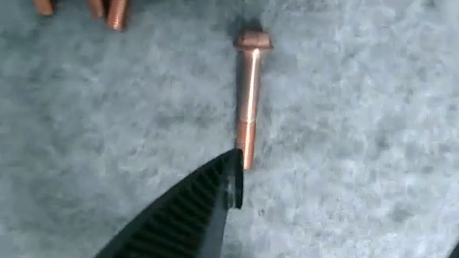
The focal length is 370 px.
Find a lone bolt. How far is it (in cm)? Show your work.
Position in the image: (249, 95)
Opposite edges: (253, 29), (253, 159)
Apparent span = 159 − 29 = 130 px
True span ≈ 7.1 cm
Depth = focal length × true span / apparent span = 370 × 7.1 / 130 = 20.2 cm
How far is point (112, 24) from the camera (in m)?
0.18
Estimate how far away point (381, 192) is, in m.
0.20
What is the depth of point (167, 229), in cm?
8.7
